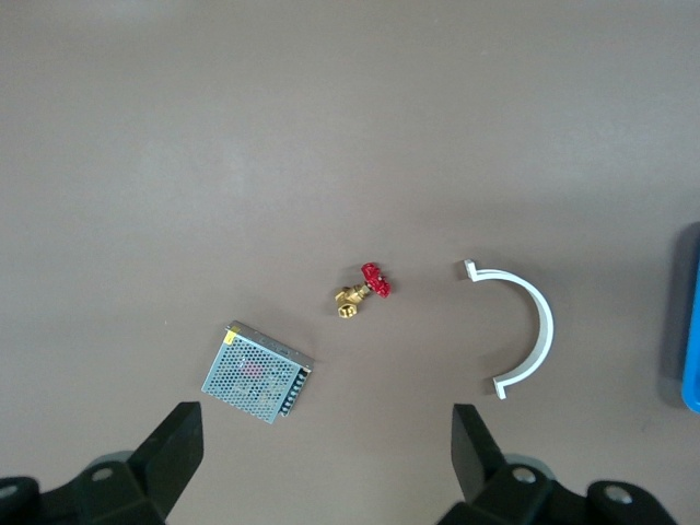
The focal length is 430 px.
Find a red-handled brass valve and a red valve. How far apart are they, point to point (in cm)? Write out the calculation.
Red-handled brass valve: at (348, 298), depth ~ 56.6 cm
Red valve: at (375, 279), depth ~ 54.5 cm
Offset across the image ~ 4.3 cm
Depth offset = 56.6 - 54.5 = 2.1 cm
Straight-line distance = sqrt(offset across the image**2 + depth offset**2) = sqrt(4.3**2 + 2.1**2) = 4.8 cm
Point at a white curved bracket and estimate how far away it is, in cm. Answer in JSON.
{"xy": [543, 345], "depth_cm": 57.2}
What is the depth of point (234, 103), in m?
0.555
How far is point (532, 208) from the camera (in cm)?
56.2
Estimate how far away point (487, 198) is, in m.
0.562
